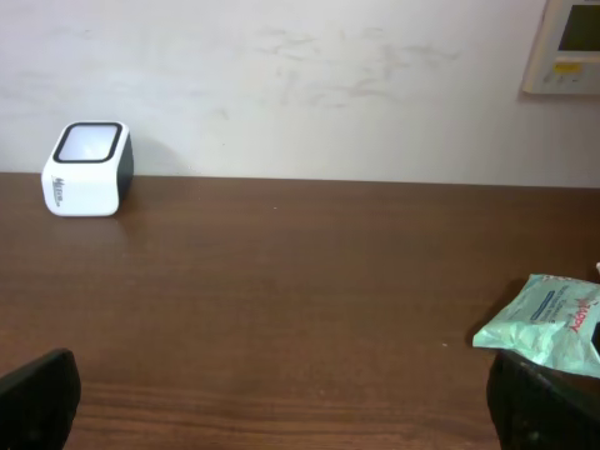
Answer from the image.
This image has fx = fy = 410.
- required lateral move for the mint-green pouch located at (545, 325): right
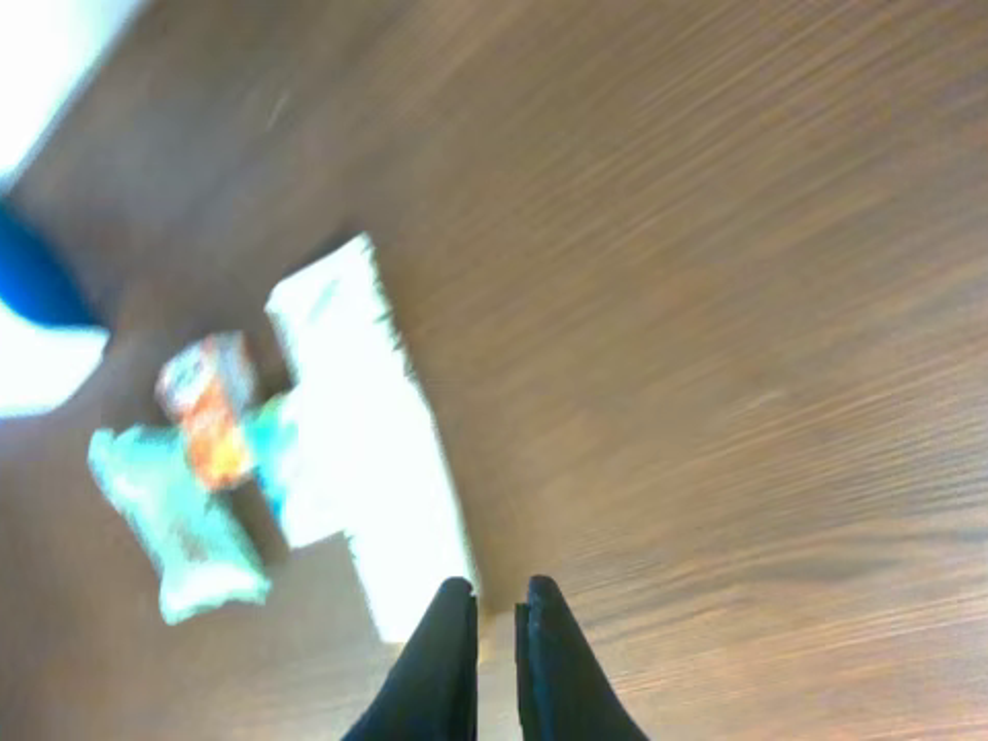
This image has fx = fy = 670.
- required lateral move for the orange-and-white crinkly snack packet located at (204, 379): left
